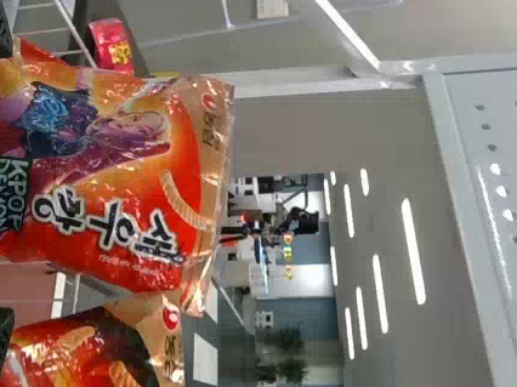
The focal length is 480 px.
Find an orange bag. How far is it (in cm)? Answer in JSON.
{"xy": [29, 158], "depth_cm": 27.3}
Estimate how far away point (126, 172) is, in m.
0.29
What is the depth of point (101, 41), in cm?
107.8
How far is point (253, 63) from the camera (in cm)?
174.6
